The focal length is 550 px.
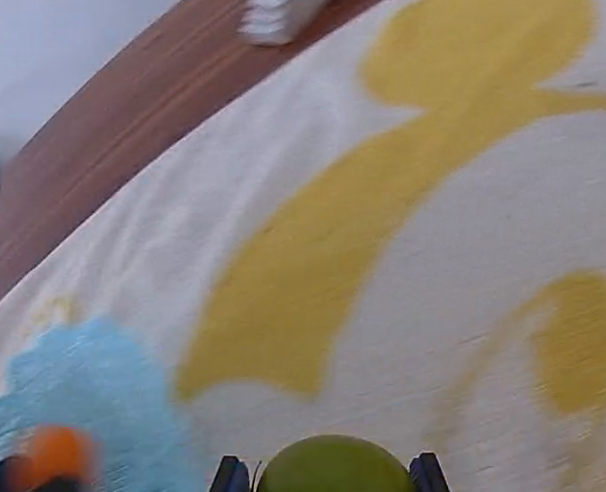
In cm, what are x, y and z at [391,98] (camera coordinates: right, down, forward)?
(5.0, -8.8, 31.3)

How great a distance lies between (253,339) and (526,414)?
0.453 feet

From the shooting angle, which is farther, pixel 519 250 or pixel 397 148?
pixel 397 148

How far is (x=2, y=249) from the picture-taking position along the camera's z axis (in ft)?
1.865

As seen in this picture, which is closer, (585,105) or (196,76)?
(585,105)

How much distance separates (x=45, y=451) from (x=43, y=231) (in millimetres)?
349

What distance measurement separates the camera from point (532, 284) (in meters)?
0.202

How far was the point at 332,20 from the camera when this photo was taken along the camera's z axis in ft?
1.378

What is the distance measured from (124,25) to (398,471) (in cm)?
198.5

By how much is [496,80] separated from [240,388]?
0.682 ft

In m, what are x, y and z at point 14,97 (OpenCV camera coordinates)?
(-1.074, -0.592, 1.820)

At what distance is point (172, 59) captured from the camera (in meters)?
0.566

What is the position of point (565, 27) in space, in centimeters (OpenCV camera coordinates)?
(14.6, -13.1, 27.3)

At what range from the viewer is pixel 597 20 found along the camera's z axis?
26.3 cm

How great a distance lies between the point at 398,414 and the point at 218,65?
38.3cm

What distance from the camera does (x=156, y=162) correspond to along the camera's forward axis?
42.8 centimetres

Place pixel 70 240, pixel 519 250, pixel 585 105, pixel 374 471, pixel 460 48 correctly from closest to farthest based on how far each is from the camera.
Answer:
1. pixel 374 471
2. pixel 519 250
3. pixel 585 105
4. pixel 460 48
5. pixel 70 240

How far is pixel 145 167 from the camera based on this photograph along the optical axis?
0.449 metres

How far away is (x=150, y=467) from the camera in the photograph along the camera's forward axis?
0.809 feet

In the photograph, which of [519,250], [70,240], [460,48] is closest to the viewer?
[519,250]

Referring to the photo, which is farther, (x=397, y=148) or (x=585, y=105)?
(x=397, y=148)

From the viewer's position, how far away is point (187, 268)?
1.066 ft

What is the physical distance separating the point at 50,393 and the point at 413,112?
0.258m
